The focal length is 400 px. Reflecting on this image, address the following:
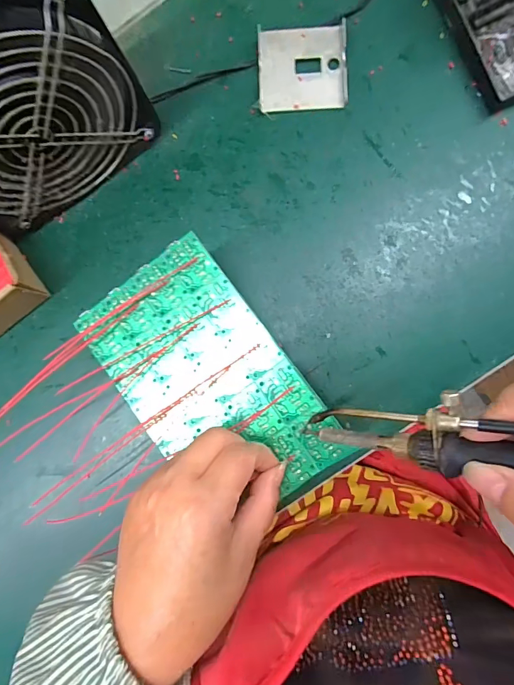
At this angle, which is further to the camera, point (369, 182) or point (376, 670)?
point (369, 182)

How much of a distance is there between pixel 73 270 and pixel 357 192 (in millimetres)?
243

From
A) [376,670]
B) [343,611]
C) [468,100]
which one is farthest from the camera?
[468,100]

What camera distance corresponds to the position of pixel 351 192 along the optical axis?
318mm

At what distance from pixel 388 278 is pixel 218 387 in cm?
15.8

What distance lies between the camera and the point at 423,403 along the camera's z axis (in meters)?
0.304

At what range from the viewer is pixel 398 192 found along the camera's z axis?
1.033 feet

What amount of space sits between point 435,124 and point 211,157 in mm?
180

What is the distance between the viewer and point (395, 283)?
0.310 m

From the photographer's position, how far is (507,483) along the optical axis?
15.6 cm

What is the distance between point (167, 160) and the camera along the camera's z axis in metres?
0.332

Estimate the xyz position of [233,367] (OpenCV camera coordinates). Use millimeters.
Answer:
(-15, 16, 264)

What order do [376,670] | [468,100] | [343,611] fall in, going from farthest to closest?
[468,100] → [343,611] → [376,670]

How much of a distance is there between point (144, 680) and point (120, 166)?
1.131 feet

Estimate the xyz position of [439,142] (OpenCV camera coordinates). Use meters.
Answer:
(0.143, -0.156, 0.312)

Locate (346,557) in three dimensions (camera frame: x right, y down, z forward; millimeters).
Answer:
(52, 124, 230)

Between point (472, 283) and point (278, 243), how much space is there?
0.153 m

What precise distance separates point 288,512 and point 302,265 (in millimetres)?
210

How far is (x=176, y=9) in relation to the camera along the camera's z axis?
342 mm

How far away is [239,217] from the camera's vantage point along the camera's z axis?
0.325m

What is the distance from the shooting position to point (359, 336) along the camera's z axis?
0.312 m

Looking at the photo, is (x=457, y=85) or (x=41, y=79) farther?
(x=457, y=85)

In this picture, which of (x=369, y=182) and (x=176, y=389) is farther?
(x=369, y=182)
